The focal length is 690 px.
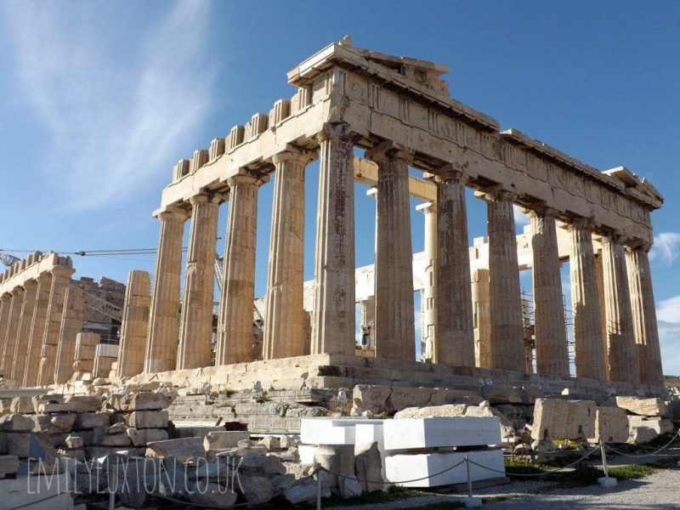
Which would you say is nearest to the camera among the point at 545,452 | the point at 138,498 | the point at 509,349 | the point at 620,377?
the point at 138,498

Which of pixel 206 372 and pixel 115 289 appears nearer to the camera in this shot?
pixel 206 372

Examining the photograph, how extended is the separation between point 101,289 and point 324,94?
97.9 ft

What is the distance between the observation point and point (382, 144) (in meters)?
22.1

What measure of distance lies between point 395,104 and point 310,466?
15.0m

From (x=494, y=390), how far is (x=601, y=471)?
24.1ft

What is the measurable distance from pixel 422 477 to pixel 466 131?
17019 mm

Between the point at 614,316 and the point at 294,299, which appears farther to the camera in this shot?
the point at 614,316

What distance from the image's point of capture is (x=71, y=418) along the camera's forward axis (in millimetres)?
12539

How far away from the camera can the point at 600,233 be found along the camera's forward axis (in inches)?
1244

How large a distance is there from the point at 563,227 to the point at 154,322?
18.4 metres

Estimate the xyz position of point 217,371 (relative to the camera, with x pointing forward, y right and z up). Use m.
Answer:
(21.92, -3.89, -3.67)

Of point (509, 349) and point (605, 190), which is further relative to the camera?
point (605, 190)

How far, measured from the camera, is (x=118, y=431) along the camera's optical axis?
11969 millimetres

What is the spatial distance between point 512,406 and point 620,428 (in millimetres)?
2928

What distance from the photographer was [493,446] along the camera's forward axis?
1250 cm

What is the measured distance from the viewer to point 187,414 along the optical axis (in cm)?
1756

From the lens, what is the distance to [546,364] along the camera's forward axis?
87.1 ft

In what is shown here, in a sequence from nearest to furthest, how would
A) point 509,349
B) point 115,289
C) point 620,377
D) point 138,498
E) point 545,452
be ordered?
point 138,498
point 545,452
point 509,349
point 620,377
point 115,289

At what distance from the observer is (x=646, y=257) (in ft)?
111

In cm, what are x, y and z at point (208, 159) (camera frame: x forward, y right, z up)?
(2728, -517, 377)

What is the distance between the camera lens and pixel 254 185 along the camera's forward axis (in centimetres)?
2527

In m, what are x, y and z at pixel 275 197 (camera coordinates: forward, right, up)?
(22.25, -2.06, 1.84)
